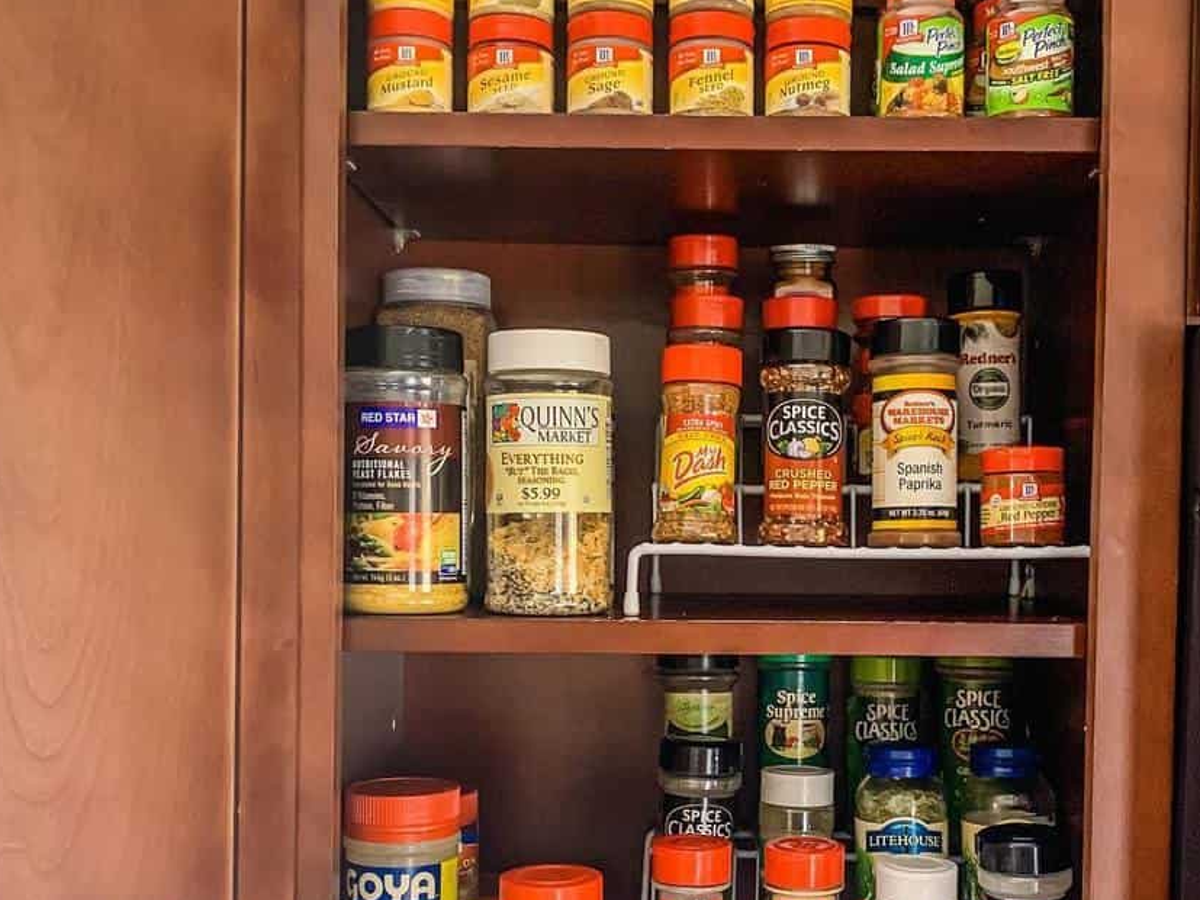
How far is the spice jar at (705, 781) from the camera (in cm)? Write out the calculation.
Endpoints: (699, 738), (699, 837)
Actual size ~ 8.0 cm
Size in the image = 837 - 738 = 99 px
Focal length ~ 1350 px
Distance from the camera = focal length * actual size / size in the image = 1350 * 8.0 / 99 = 109.1 cm
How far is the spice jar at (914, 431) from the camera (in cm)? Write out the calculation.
Endpoints: (914, 317), (914, 548)
Actual size ~ 17.0 cm
Size in the image = 548 - 317 = 231 px
Distance from the camera = focal length * actual size / size in the image = 1350 * 17.0 / 231 = 99.4 cm
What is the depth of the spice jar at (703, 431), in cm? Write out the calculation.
Endpoints: (702, 341), (694, 544)
Actual size ~ 14.9 cm
Size in the image = sqrt((702 - 694)**2 + (544 - 341)**2) = 203 px
Distance from the camera = focal length * actual size / size in the image = 1350 * 14.9 / 203 = 99.1 cm
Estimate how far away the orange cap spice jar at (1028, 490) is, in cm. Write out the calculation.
Endpoints: (1022, 444), (1022, 548)
Actual size ~ 7.4 cm
Size in the image = 548 - 444 = 104 px
Distance from the camera = focal length * actual size / size in the image = 1350 * 7.4 / 104 = 96.1 cm
